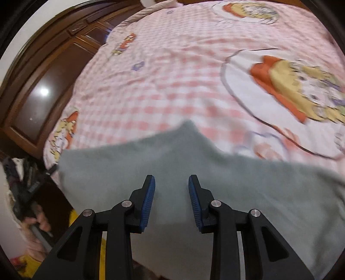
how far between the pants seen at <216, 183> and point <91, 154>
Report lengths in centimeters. I'd say 23.3 centimeters.
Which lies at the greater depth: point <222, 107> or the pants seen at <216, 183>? point <222, 107>
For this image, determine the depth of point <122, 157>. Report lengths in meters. Maybe 0.198 meters.
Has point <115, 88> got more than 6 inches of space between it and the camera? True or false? true
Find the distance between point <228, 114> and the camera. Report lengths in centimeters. The depth is 17.2 centimeters.
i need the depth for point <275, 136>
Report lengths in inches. It's roughly 5.2 inches from the lens.
